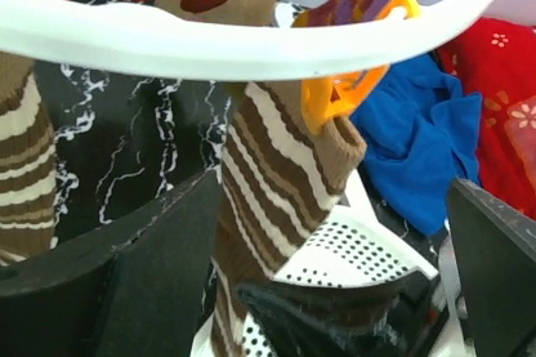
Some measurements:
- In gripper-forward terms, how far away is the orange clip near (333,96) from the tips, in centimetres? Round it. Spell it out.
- five centimetres
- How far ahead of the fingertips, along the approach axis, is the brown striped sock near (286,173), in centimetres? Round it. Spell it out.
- six centimetres
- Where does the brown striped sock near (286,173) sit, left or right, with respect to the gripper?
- left
